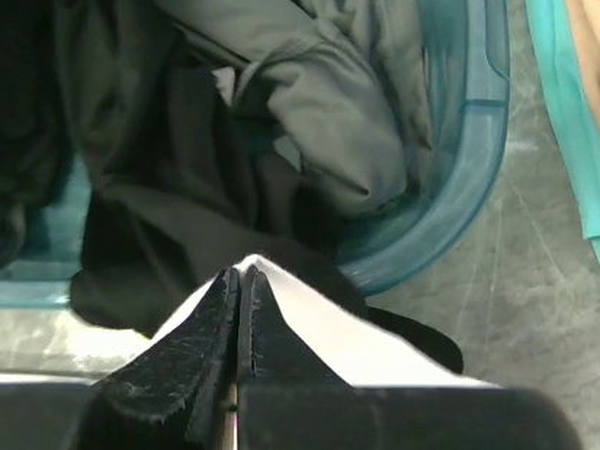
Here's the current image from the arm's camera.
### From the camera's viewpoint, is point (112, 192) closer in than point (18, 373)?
Yes

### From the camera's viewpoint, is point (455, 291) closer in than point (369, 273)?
No

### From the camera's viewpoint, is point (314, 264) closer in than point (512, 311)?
Yes

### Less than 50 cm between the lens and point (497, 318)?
Yes

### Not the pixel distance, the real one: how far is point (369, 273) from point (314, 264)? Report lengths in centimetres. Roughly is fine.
Approx. 3 cm

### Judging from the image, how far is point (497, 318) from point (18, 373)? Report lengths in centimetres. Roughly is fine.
Approx. 29 cm

